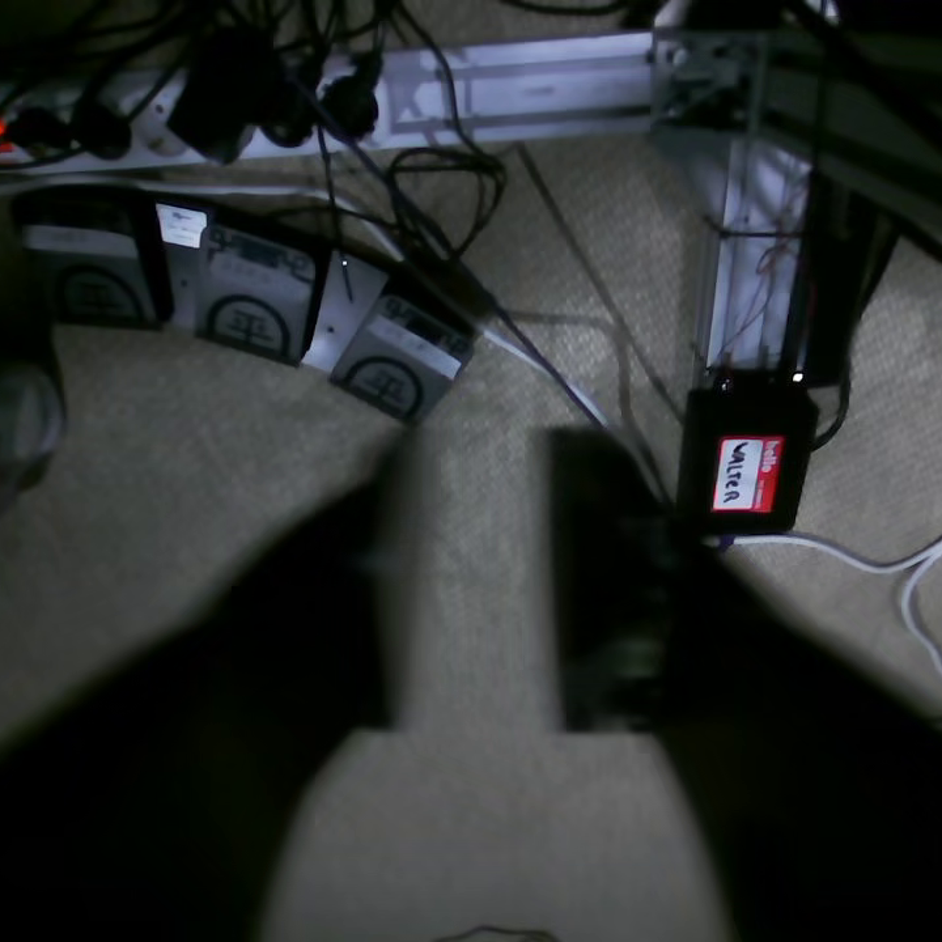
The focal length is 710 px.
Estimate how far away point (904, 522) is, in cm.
75.6
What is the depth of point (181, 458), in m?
0.718
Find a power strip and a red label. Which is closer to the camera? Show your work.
Power strip: pixel (158, 105), depth: about 45.4 cm
Red label: pixel (749, 471), depth: about 60.1 cm
Comparison: 45.4 < 60.1
Closer to the camera: power strip
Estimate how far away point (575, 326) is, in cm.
63.2
